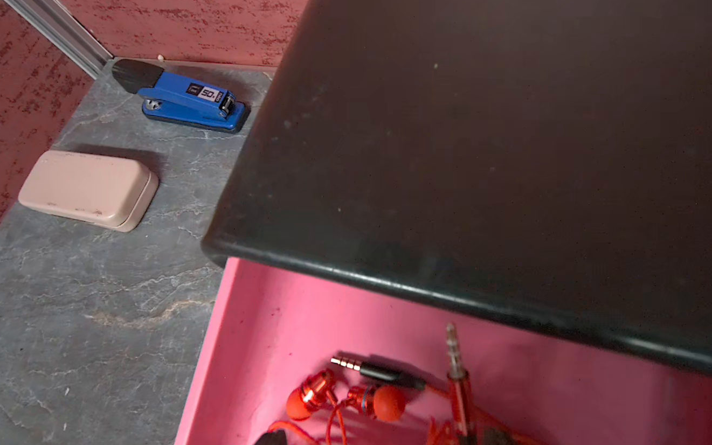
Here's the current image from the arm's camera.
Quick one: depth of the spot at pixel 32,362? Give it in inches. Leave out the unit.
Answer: 14.7
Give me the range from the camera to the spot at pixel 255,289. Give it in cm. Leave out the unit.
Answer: 15.5
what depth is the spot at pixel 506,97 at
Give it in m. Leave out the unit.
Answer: 0.114
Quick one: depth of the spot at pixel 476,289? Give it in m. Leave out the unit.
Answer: 0.093
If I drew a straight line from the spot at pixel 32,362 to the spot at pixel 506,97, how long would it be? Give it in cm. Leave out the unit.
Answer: 48.0
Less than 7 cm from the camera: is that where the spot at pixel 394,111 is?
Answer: no
